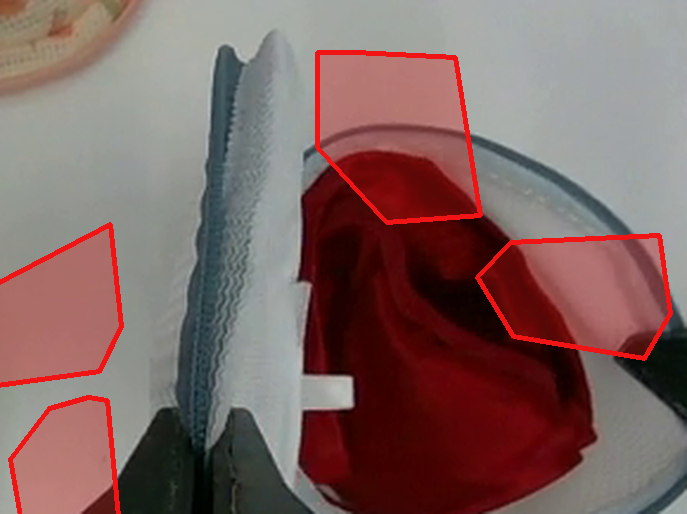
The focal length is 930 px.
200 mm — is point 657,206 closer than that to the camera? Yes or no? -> No.
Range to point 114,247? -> It's about 424 mm away.
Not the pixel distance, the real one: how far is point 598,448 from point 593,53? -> About 309 mm apart.
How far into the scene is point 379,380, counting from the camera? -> Roughly 307 mm from the viewpoint.
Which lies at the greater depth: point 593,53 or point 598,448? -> Point 593,53 is the farther one.
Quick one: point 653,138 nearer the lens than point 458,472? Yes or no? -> No.
